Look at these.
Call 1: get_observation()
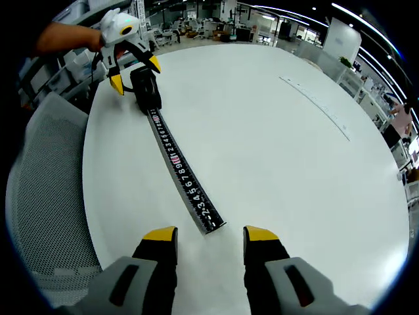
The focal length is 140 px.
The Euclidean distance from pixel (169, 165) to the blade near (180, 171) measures 2.2 cm.
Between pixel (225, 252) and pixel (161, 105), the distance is 26.8 cm.
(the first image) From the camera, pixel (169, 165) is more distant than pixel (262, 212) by 3.0 cm.
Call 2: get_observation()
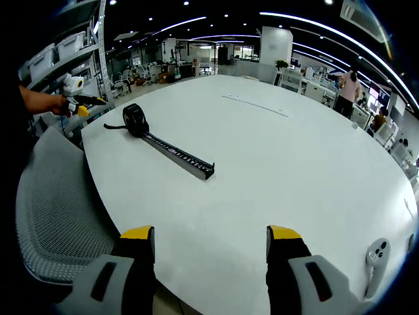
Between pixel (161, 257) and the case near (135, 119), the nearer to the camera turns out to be pixel (161, 257).
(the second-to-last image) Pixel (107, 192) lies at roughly 16.4 cm from the camera.
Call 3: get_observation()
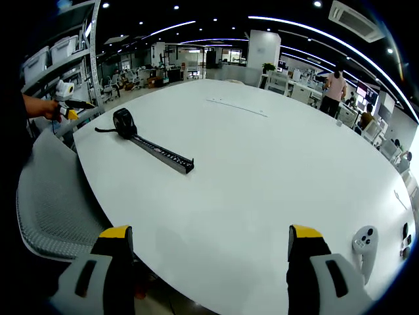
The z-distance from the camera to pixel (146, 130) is 40.5 cm.
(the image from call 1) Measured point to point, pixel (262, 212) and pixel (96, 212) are 23.8 cm apart.
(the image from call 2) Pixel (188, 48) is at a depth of 433.2 cm.
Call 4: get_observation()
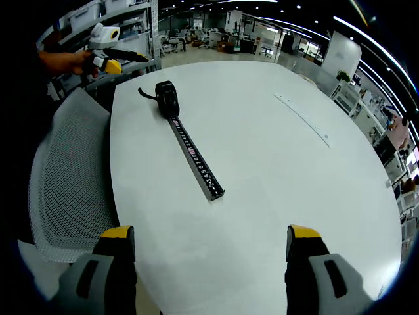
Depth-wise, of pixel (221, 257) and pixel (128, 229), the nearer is pixel (128, 229).
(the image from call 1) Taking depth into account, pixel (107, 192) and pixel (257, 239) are 20.6 cm apart.
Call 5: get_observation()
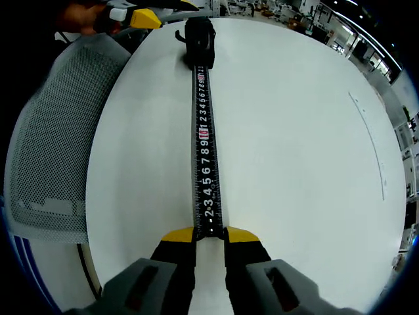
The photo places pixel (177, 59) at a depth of 21.8 cm.
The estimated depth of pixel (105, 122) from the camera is 17.5 cm.
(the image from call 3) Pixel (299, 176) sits 27.0 cm from the camera.
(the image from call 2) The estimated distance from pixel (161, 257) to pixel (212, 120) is 36.5 cm.
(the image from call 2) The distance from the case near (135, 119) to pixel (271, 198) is 36.5 cm.
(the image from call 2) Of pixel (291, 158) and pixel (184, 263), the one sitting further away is pixel (291, 158).
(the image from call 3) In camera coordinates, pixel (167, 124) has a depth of 43.4 cm.
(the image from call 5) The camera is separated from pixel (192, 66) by 19.5 cm.
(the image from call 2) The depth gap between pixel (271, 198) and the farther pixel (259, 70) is 81.1 cm.
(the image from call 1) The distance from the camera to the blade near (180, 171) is 17.3 cm.
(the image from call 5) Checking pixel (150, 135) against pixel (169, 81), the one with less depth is pixel (150, 135).
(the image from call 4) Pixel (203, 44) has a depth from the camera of 372.8 cm.
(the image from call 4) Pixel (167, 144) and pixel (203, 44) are 530.3 cm apart.
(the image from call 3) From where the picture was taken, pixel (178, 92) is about 75.3 cm away.
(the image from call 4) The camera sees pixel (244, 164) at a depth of 27.2 cm.
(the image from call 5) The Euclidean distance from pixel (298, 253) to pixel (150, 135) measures 22.9 cm.
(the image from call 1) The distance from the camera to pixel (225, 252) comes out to 13.1 cm.
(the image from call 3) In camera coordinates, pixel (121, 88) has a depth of 398.1 cm.
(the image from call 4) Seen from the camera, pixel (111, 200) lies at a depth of 22.7 cm.
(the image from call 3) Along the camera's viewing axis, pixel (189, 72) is 483.7 cm out.
